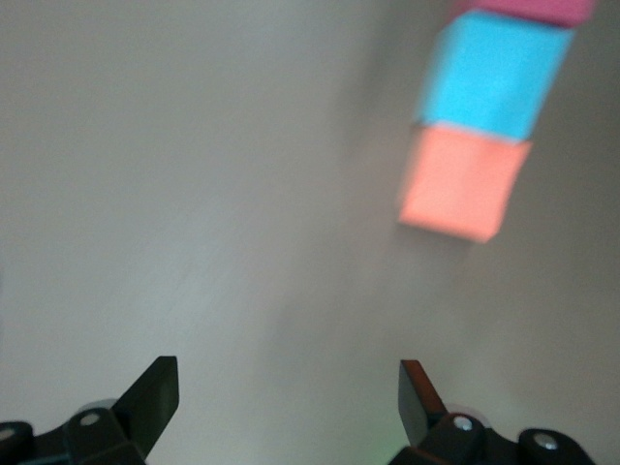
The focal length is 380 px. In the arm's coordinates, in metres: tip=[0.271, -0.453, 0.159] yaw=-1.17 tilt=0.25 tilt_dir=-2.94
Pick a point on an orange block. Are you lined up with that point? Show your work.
Orange block: pixel (459, 181)
Going straight down, the gripper lands at: (310, 244)
Gap right in the image: about 0.104 m
Gap up in the image: about 0.063 m
Image right, in the arm's axes = (cos(yaw), sin(yaw)) = (cos(-1.17), sin(-1.17)) = (0.390, -0.921)
Image up, in the arm's axes = (-sin(yaw), cos(yaw)) = (0.921, 0.390)
Move = gap right * image right + gap up * image up = 0.104 * (0.390, -0.921) + 0.063 * (0.921, 0.390) = (0.099, -0.071) m
New position = tip + move = (0.271, -0.453) + (0.099, -0.071) = (0.370, -0.524) m
Distance to move = sqrt(0.099^2 + (-0.071)^2) = 0.122 m
Lined up (within 0.02 m)? 0.122 >= 0.02, so no
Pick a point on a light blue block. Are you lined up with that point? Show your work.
Light blue block: pixel (496, 63)
Going straight down, the gripper lands at: (310, 244)
Gap right in the image: about 0.115 m
Gap up in the image: about 0.136 m
Image right, in the arm's axes = (cos(yaw), sin(yaw)) = (cos(-1.17), sin(-1.17)) = (0.390, -0.921)
Image up, in the arm's axes = (-sin(yaw), cos(yaw)) = (0.921, 0.390)
Move = gap right * image right + gap up * image up = 0.115 * (0.390, -0.921) + 0.136 * (0.921, 0.390) = (0.170, -0.053) m
New position = tip + move = (0.271, -0.453) + (0.170, -0.053) = (0.441, -0.506) m
Distance to move = sqrt(0.170^2 + (-0.053)^2) = 0.178 m
Lined up (within 0.02 m)? 0.178 >= 0.02, so no
